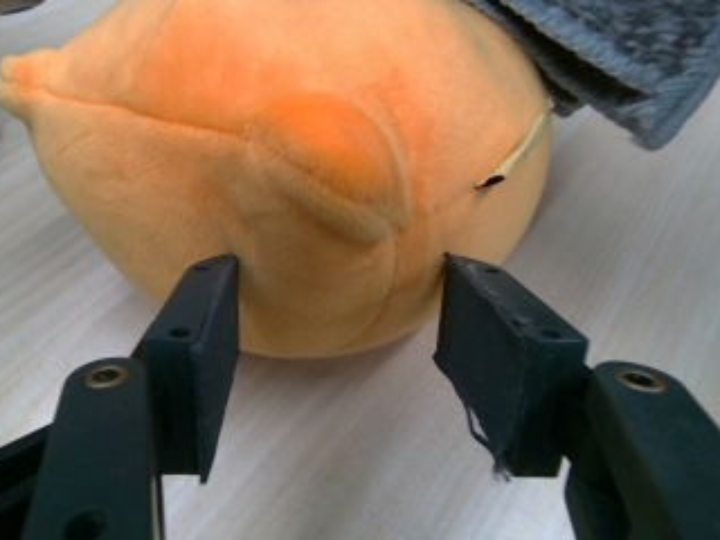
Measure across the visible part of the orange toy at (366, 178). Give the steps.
Real span ≈ 12.9 cm
Opposite edges: (48, 178), (543, 178)
Span in the image = 543 − 48 = 495 px
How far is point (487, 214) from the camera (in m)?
0.114
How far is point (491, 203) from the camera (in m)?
0.113
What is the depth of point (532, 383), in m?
0.070
